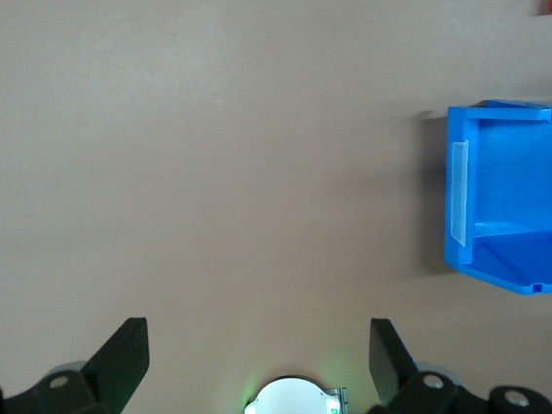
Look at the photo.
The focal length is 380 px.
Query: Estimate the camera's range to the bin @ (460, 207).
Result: Roughly 53.4 cm.
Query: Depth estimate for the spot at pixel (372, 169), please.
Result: Around 58.0 cm.
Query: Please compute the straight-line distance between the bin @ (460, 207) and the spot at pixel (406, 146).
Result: 11.8 cm
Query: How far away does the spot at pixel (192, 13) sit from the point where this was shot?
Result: Looks like 53.0 cm.
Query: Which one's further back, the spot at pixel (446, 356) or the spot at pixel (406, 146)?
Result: Probably the spot at pixel (446, 356).
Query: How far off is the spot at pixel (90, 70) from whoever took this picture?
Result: Close to 56.0 cm.
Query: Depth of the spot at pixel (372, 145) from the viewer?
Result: Roughly 57.0 cm from the viewpoint.
